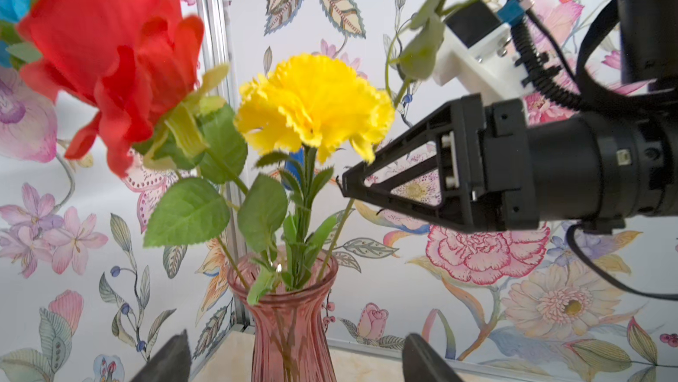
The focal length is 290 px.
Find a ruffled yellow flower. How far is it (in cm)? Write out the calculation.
Location: (314, 105)
Opposite edges: (242, 98), (393, 118)
Apparent size = √((393 − 242)² + (118 − 98)²) = 152 px
Real size ≈ 7.3 cm
Depth = focal length × real size / apparent size = 290 × 7.3 / 152 = 13.9 cm
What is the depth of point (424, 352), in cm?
8.2
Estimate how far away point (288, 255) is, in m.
0.206
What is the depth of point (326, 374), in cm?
26.5
